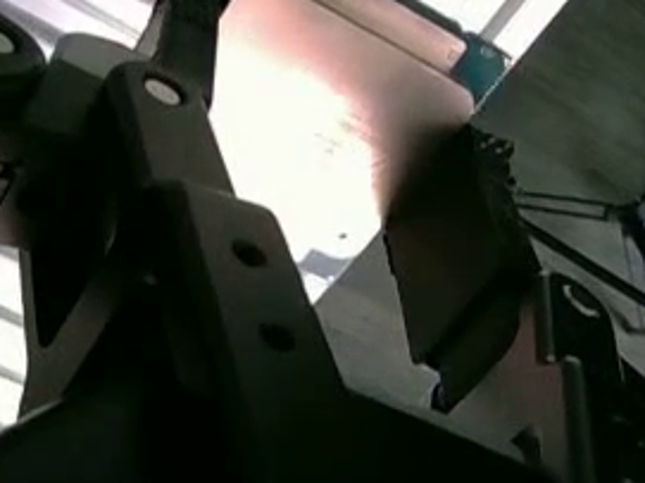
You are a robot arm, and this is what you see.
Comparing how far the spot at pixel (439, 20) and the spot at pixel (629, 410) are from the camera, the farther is the spot at pixel (439, 20).
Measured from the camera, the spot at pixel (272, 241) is 8.9 centimeters away.
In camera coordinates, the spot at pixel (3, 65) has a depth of 9.9 centimeters.
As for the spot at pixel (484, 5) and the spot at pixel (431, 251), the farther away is the spot at pixel (484, 5).
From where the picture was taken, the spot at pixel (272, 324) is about 8.0 centimeters away.
